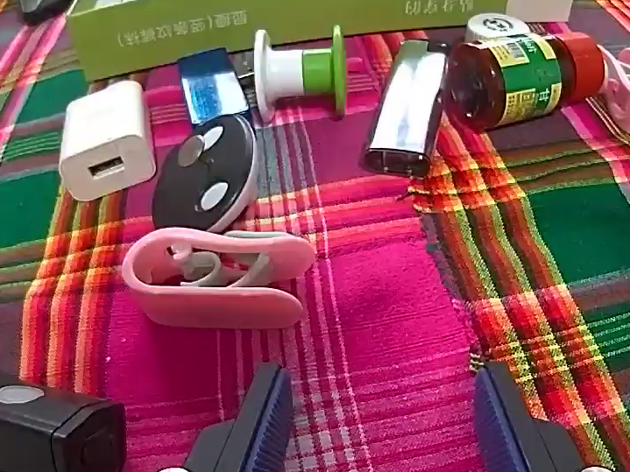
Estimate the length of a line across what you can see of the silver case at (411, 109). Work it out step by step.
Real size ≈ 2.1 cm
Endpoints: (381, 100), (439, 118)
Size in the image = √((439 − 381)² + (118 − 100)²) = 61 px
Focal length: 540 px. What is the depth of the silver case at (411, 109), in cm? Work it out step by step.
Depth = focal length × real size ÷ size in the image = 540 × 2.1 ÷ 61 = 18.6 cm
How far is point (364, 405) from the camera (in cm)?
12.2
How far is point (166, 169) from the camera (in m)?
0.163
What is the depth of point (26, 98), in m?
0.213
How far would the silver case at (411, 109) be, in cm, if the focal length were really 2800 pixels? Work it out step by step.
Depth = focal length × real size ÷ size in the image = 2800 × 2.1 ÷ 61 = 96.4 cm
